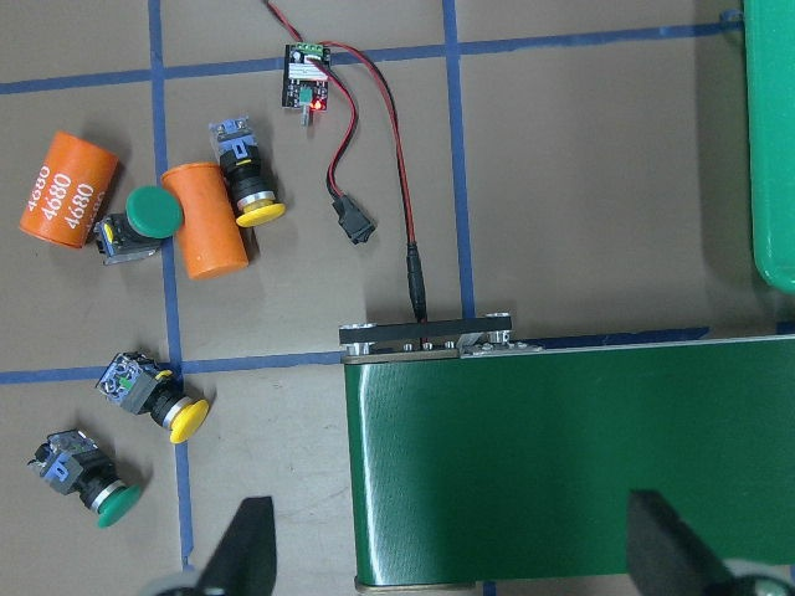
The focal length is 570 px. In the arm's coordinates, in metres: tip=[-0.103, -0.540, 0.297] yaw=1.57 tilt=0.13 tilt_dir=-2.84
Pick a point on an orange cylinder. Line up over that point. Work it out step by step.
Orange cylinder: pixel (70, 186)
Going straight down, the gripper lands at: (433, 390)
Gap right in the picture ≈ -0.269 m
Gap up in the picture ≈ 0.151 m
Picture right, in the arm's axes = (cos(yaw), sin(yaw)) = (cos(1.57), sin(1.57)) = (0.001, 1.000)
Picture up, in the arm's axes = (-sin(yaw), cos(yaw)) = (-1.000, 0.001)
Move = gap right * picture right + gap up * picture up = -0.269 * (0.001, 1.000) + 0.151 * (-1.000, 0.001) = (-0.151, -0.269) m
Goal = tip + move = (-0.103, -0.540) + (-0.151, -0.269) = (-0.254, -0.809) m
Distance to move = sqrt((-0.151)^2 + (-0.269)^2) = 0.308 m
Lined up before the move (within 0.02 m)? 0.308 >= 0.02, so no
